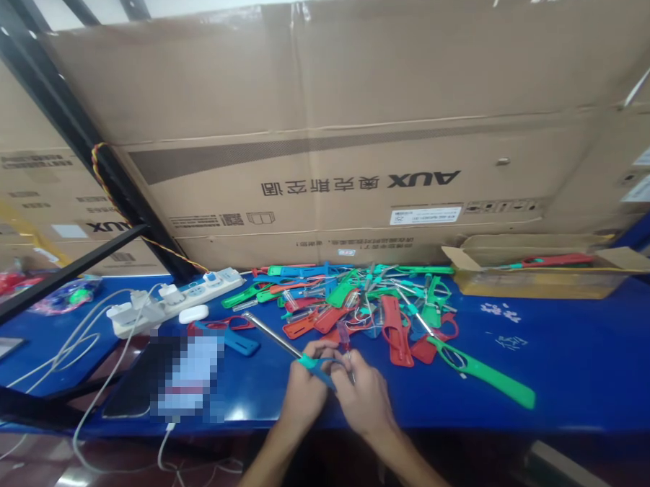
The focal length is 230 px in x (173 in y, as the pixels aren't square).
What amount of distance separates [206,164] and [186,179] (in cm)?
6.3

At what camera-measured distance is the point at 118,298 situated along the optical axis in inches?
23.65

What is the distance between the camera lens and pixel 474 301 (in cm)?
54.3

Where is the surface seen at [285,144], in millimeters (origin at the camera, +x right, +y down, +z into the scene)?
(-70, -233, 397)

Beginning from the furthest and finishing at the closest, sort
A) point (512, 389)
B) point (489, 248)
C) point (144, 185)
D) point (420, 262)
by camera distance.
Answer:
point (420, 262)
point (489, 248)
point (144, 185)
point (512, 389)

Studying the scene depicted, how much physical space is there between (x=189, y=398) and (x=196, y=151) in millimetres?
564

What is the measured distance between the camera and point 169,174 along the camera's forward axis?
436mm

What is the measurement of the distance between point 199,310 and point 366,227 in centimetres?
45.6

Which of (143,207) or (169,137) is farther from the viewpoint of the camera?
(143,207)

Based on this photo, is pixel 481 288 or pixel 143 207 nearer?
pixel 143 207

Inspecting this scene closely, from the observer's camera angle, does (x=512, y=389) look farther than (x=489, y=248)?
No

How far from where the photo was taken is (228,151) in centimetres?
40.5

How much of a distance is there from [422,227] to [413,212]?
0.215 ft

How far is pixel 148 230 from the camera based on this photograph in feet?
1.640

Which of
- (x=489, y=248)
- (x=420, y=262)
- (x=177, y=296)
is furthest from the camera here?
(x=420, y=262)

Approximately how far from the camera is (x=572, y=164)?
0.453 m

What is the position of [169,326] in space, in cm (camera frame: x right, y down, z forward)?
(-33.2, 23.4, 48.3)

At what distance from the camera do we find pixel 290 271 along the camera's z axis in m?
0.588

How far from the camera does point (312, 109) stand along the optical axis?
358 millimetres

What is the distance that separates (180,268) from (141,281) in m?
0.124

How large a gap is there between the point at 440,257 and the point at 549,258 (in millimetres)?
221

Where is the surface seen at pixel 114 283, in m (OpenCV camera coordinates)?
(-0.586, 0.149, 0.614)

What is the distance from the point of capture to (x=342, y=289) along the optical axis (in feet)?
1.749
